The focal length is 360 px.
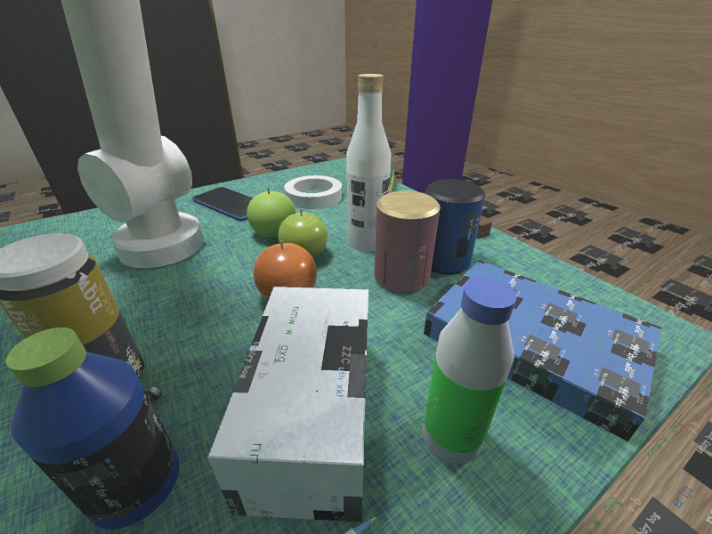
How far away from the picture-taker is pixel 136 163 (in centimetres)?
44.0

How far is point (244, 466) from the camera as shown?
0.212 m

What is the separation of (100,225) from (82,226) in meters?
0.028

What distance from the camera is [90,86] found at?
0.385 m

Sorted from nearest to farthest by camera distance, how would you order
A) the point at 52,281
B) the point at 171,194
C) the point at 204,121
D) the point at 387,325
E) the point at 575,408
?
the point at 52,281, the point at 575,408, the point at 387,325, the point at 171,194, the point at 204,121

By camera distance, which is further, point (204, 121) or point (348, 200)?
point (204, 121)

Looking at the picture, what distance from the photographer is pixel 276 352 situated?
274 millimetres

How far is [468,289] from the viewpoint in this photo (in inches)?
8.59

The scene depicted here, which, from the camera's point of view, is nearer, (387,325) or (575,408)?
(575,408)

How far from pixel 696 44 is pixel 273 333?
2.711m

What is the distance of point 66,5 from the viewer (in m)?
0.343

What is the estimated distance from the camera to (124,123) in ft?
1.341

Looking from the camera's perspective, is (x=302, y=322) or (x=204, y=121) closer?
(x=302, y=322)

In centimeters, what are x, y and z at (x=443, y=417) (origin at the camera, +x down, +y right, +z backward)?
(10.8, 6.3, -25.9)

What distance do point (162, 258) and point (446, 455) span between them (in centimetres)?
42.7

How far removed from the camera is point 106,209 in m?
0.469

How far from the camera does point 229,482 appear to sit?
0.224m

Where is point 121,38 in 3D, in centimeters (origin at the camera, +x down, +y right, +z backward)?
(-23.0, -23.7, -36.4)

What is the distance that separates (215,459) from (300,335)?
0.105 metres

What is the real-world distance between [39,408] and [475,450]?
27.9cm

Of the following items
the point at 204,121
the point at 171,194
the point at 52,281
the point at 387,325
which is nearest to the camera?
the point at 52,281

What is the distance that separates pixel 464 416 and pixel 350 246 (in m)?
0.342

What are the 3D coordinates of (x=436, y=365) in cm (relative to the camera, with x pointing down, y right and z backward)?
(6.8, 5.6, -25.1)
